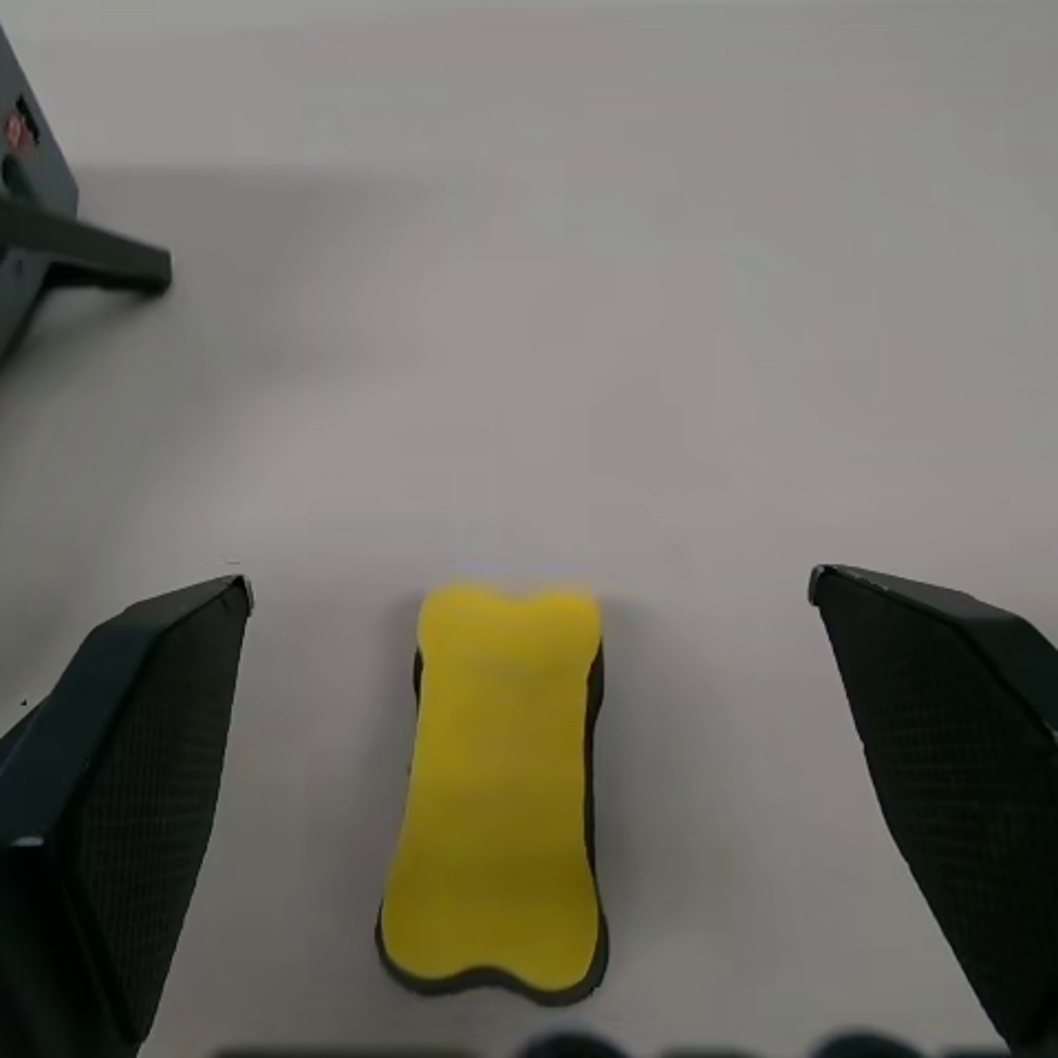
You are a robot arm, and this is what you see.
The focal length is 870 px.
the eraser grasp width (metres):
0.03
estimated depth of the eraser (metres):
0.15
